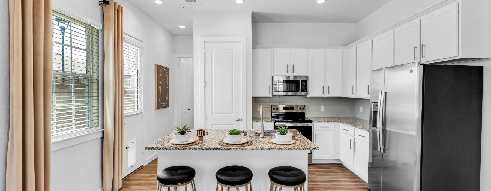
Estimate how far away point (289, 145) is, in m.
1.959
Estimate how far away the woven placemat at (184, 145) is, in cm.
194.1
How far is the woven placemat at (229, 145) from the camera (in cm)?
195.8
